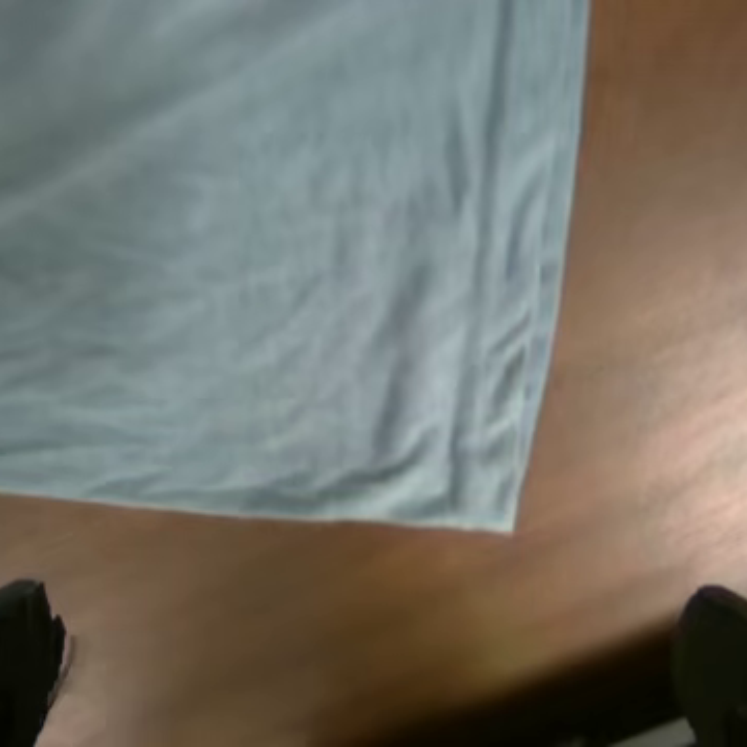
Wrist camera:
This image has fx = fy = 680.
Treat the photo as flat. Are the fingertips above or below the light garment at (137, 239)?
below
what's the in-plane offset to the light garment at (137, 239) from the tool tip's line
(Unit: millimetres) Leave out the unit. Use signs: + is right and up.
[-78, +17]
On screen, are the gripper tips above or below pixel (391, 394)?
below
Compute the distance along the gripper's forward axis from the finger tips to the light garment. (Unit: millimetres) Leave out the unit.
152
